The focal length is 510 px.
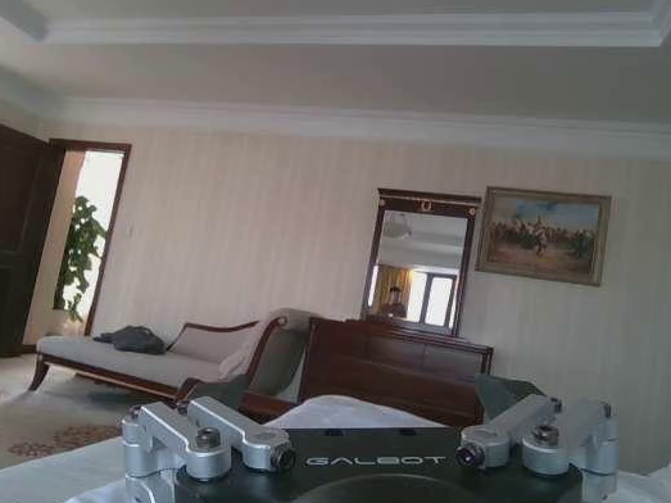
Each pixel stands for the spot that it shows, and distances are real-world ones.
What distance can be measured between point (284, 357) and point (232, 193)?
1515 millimetres

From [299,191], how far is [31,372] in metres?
2.561

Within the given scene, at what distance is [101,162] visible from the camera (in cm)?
473.8

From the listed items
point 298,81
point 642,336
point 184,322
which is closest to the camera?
point 642,336

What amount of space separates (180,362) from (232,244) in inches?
41.92

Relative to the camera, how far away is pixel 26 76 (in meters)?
4.312

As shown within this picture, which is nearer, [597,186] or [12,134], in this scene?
[597,186]

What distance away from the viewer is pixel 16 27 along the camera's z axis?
3444 millimetres

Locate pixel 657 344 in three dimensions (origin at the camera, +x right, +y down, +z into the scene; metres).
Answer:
(2.009, 0.582, 3.129)

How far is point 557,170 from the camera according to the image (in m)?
3.470

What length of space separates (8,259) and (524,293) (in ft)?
13.837

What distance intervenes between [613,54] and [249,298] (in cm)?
283.4

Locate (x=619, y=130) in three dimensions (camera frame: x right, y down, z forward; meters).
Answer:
(1.888, -0.807, 3.387)

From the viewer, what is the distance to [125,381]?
3257 millimetres

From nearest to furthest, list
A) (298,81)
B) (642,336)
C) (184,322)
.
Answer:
(642,336) → (298,81) → (184,322)

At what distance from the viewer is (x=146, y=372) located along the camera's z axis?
3229 mm

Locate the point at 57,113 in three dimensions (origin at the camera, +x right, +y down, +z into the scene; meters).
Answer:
(-2.601, -1.287, 4.722)

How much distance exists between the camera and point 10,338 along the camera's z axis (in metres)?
4.342

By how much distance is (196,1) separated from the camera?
303.3 cm

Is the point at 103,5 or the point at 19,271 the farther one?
the point at 19,271

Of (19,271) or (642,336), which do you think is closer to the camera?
(642,336)

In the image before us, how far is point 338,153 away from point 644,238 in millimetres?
2191

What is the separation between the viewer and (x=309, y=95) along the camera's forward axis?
377.7cm
